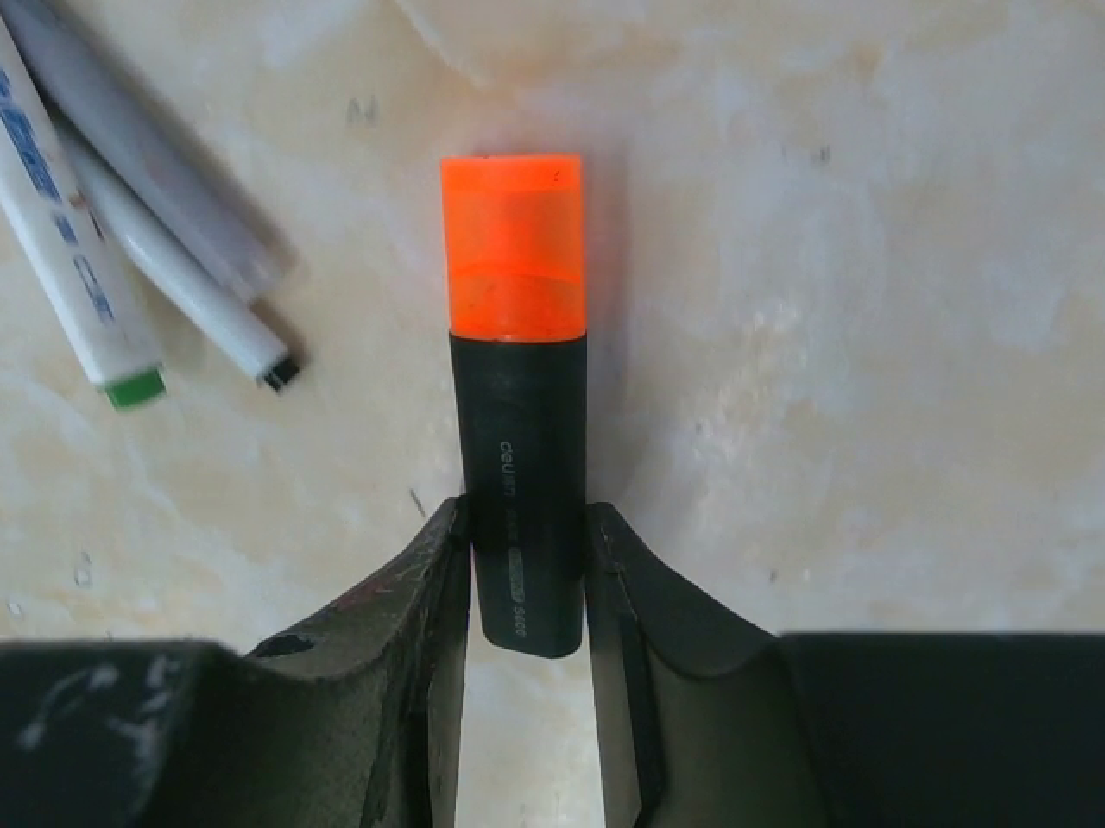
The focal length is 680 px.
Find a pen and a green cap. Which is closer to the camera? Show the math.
Pen: pixel (515, 206), depth ~ 11.2 cm
Green cap: pixel (132, 392), depth ~ 13.2 cm
Depths: 11.2 < 13.2
Answer: pen
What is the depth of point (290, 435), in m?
0.15
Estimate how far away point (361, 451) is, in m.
0.15
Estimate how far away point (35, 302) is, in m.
0.15
